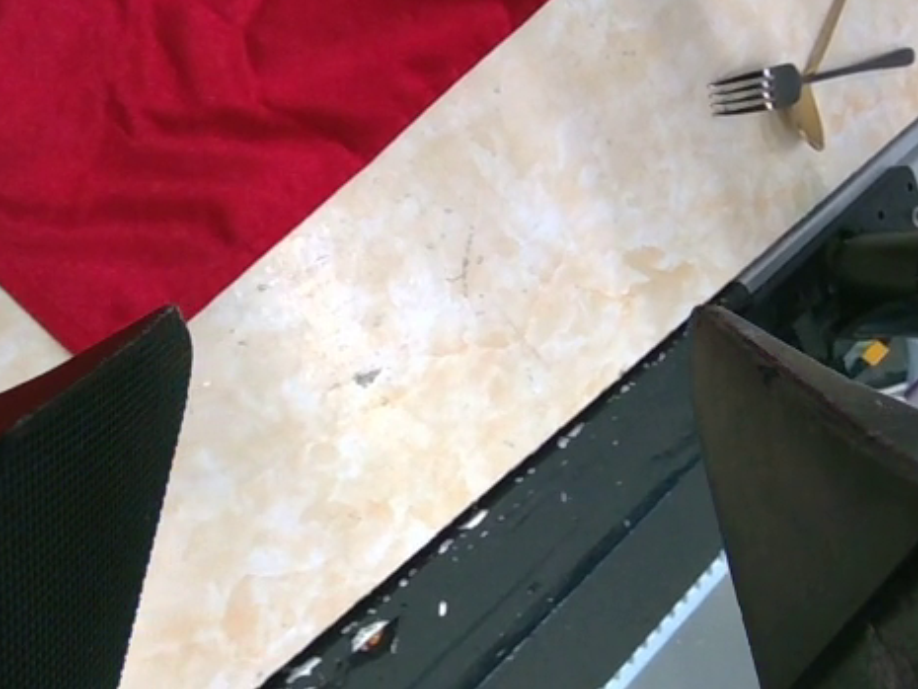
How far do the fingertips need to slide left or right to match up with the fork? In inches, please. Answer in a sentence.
It's 7.2 in to the right.
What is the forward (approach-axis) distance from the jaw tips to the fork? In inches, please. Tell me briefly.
Estimated 11.1 in.
